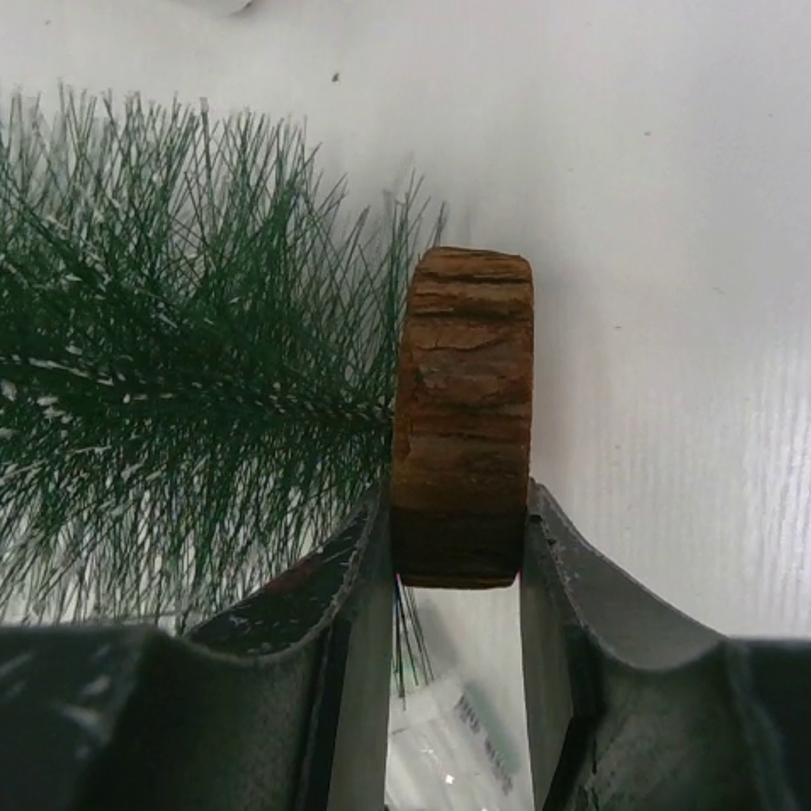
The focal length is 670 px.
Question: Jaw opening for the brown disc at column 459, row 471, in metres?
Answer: approx. 0.025 m

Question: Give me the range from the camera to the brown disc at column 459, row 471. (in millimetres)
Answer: approx. 121 mm

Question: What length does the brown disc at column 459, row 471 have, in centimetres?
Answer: approx. 6.9 cm

